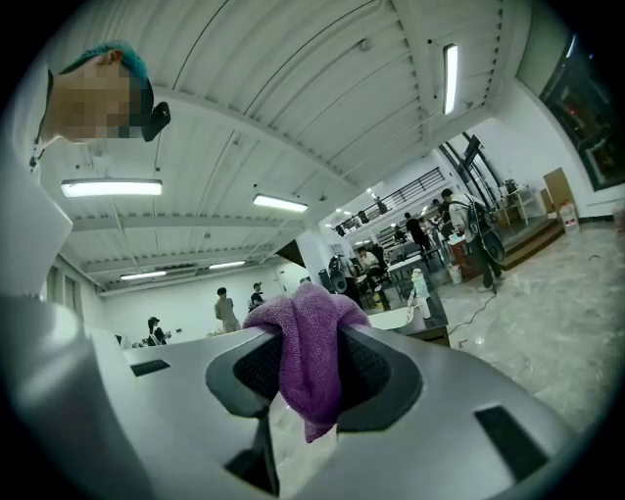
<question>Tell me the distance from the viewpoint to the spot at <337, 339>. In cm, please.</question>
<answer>9.2</answer>
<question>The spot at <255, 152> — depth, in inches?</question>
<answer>62.9</answer>
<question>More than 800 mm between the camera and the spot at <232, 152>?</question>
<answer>yes</answer>
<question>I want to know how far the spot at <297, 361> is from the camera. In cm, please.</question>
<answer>8.6</answer>
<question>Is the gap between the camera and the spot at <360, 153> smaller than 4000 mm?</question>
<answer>yes</answer>
